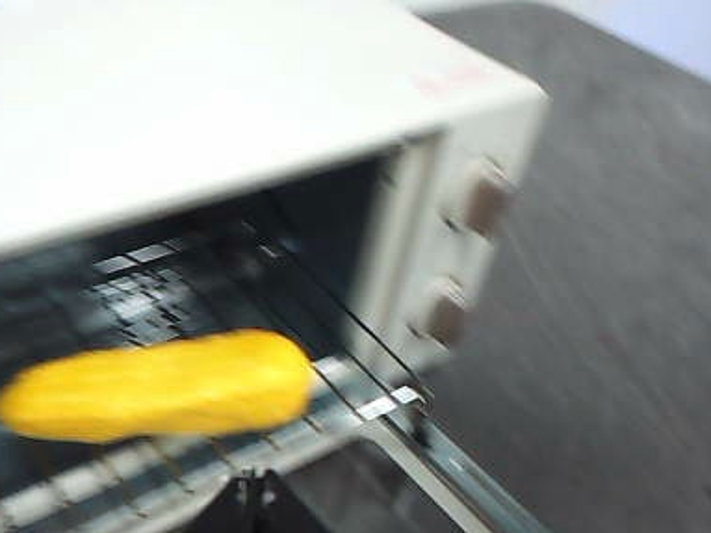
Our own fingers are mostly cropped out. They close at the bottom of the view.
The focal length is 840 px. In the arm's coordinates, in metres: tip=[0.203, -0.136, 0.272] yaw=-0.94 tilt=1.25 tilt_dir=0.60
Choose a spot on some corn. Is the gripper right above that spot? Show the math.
Corn: at (153, 389)
Spot straight below the gripper: below the image
Offset right in the image ≈ -0.033 m
Offset up in the image ≈ 0.182 m
Image right, in the arm's axes = (cos(yaw), sin(yaw)) = (cos(-0.94), sin(-0.94)) = (0.590, -0.808)
Image up, in the arm's axes = (-sin(yaw), cos(yaw)) = (0.808, 0.590)
Move = offset right · image right + offset up · image up = -0.033 · (0.590, -0.808) + 0.182 · (0.808, 0.590) = (0.128, 0.134) m
New position = tip + move = (0.203, -0.136) + (0.128, 0.134) = (0.331, -0.002) m
Length of the move = √(0.128² + 0.134²) = 0.185 m
Lined up (within 0.02 m)? 0.185 ≥ 0.02, so no
